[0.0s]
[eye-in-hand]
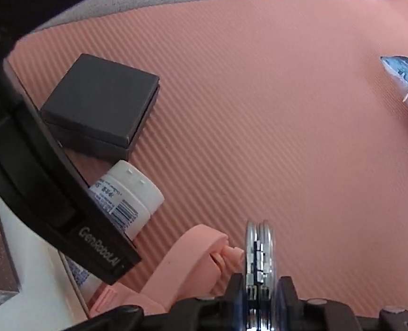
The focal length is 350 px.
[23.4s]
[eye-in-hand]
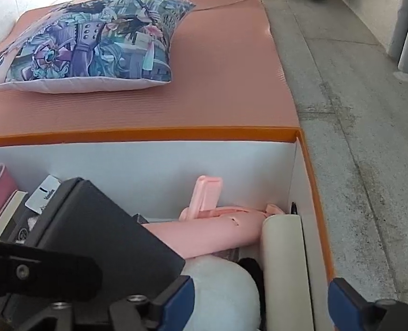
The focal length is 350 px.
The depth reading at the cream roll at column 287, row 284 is 23.0 cm.
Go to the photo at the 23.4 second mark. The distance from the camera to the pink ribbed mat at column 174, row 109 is 50.4 cm.
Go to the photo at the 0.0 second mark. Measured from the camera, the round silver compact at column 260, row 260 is 12.3 cm away.
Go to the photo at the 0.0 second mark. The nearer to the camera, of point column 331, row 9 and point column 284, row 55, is point column 284, row 55.
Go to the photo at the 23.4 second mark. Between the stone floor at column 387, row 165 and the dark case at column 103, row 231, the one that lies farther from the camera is the stone floor.
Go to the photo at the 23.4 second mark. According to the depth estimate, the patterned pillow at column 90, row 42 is 48.5 cm from the camera.
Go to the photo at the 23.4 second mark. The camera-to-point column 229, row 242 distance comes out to 27.1 cm.
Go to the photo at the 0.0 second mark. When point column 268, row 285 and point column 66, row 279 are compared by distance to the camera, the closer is point column 268, row 285.
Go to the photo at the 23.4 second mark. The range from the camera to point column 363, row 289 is 29.1 cm.
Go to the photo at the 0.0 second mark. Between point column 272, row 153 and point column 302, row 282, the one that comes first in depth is point column 302, row 282.
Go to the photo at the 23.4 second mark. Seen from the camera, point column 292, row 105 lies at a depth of 50.1 cm.
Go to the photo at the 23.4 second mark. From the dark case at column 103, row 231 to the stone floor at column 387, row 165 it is 38.1 cm.
